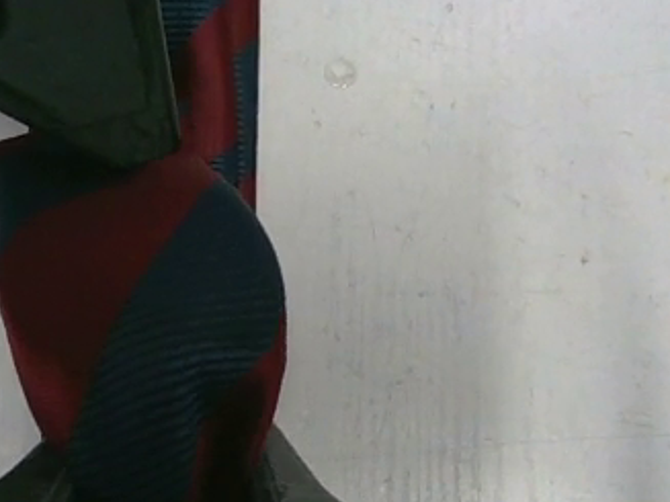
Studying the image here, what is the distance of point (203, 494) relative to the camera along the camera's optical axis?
0.119 meters

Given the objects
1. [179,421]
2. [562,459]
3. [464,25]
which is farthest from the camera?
[464,25]

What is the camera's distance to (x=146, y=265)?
118 millimetres

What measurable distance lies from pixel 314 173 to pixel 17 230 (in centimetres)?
6.5

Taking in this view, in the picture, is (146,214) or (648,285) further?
(648,285)

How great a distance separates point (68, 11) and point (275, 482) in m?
0.065

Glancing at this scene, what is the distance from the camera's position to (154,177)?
125 mm

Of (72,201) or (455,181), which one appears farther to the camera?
(455,181)

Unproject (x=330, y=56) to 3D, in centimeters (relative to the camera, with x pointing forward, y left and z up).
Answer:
(17.8, 0.1, 3.7)

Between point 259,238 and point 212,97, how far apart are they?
0.041m

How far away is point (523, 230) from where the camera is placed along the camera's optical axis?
6.78 inches

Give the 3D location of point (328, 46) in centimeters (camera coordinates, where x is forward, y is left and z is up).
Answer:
(17.8, 0.2, 4.0)

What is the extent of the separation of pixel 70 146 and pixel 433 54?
0.084 m

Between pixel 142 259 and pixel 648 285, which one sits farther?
pixel 648 285

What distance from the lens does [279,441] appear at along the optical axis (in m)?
0.126

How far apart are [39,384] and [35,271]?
1.5 centimetres

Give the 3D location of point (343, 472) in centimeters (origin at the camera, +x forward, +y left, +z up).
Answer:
(15.4, -0.1, -3.9)

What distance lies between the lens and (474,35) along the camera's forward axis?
18.3cm

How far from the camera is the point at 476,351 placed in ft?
0.538

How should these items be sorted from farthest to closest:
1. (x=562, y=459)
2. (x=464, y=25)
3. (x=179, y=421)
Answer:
1. (x=464, y=25)
2. (x=562, y=459)
3. (x=179, y=421)

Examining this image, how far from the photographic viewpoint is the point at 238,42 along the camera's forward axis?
0.563 feet

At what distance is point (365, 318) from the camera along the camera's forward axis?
163mm
